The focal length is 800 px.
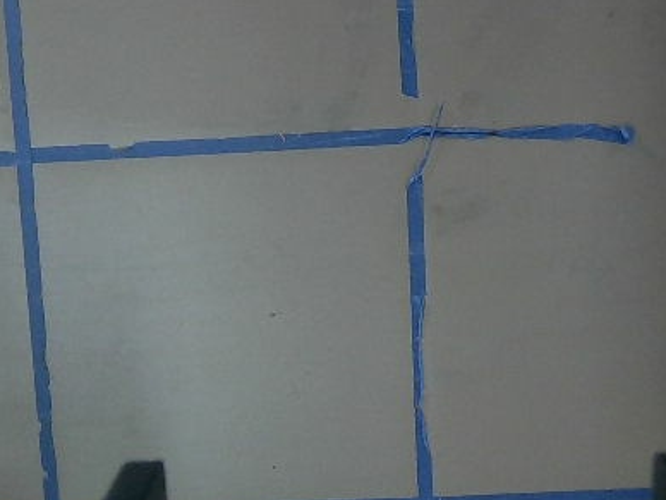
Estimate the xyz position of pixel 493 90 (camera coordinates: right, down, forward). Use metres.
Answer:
(0.098, -0.098, 0.482)

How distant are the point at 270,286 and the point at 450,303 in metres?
0.114

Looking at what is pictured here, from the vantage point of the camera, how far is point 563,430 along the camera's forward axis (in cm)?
51.6

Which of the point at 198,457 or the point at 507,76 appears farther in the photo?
the point at 198,457

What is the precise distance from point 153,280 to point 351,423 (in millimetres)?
155

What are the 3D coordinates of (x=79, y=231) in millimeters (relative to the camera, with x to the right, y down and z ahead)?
(-160, -12, 506)

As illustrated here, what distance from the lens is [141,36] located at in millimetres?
485

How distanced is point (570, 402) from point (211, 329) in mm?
233

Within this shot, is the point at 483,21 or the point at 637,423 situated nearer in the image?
the point at 483,21

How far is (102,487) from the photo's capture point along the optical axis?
534 millimetres

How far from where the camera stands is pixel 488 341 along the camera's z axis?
508 millimetres

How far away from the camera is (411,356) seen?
20.14 inches

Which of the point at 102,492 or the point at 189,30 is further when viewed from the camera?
the point at 102,492

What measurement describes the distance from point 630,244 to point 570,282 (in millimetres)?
44

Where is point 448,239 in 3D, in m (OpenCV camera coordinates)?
(0.072, -0.007, 0.498)

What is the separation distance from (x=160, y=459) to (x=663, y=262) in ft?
1.127

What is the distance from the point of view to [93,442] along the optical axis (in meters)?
0.529

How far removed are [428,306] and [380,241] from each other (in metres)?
0.051

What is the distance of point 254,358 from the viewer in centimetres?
51.5

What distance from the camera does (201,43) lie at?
48.4 centimetres

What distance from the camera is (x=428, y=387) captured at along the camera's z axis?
0.514 meters
